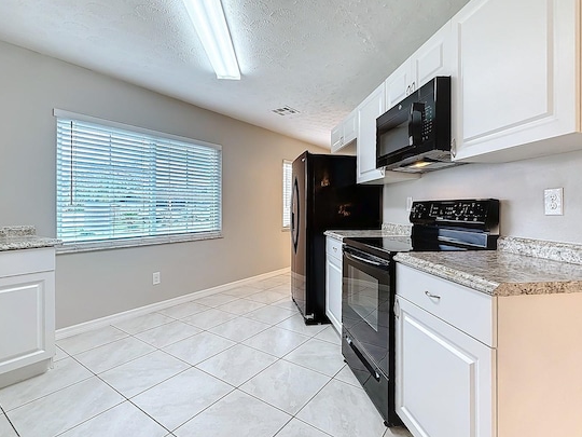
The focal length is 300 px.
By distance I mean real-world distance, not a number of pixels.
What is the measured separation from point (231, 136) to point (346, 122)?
1.83m

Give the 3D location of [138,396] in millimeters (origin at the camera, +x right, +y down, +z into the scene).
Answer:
(-903, 1058, 1774)

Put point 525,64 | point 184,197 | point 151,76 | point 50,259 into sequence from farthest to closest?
1. point 184,197
2. point 151,76
3. point 50,259
4. point 525,64

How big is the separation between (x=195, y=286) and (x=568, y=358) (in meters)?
3.63

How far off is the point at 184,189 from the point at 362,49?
8.26 feet

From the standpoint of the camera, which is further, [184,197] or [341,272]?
[184,197]

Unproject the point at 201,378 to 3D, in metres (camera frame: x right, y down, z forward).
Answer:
(-0.59, 1.06, 1.97)

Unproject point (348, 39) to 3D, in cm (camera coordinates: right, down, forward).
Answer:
(41, -126, 219)

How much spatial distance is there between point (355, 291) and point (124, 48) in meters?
2.55

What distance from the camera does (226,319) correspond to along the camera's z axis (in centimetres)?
308

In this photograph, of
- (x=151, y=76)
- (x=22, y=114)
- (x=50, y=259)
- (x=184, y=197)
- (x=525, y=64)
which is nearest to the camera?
(x=525, y=64)

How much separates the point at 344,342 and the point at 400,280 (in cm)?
98

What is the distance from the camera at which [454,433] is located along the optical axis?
3.37 feet

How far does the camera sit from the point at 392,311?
147 centimetres

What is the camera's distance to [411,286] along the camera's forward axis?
4.36ft

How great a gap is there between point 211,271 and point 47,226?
73.3 inches

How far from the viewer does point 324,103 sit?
3.49 m

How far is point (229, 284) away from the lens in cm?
429

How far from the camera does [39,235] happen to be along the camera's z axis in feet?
8.44

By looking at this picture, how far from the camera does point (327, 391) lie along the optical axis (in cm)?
182

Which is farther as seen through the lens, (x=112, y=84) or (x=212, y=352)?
(x=112, y=84)

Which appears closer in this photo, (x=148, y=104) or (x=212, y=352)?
(x=212, y=352)

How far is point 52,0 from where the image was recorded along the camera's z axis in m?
1.93
